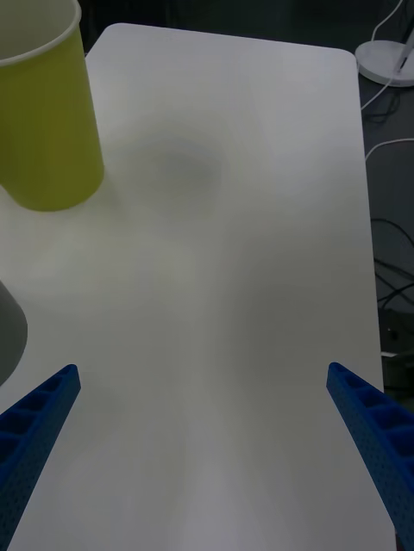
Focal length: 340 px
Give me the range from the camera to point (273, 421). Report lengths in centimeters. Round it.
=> Its depth is about 38 cm.
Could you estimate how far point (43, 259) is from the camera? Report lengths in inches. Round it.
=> Close to 19 in.
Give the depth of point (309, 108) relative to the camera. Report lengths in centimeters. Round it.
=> It's about 67 cm away.
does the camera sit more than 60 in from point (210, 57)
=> No.
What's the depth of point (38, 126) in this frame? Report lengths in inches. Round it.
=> Point (38, 126) sits about 16 in away.
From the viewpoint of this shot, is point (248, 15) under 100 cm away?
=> No.
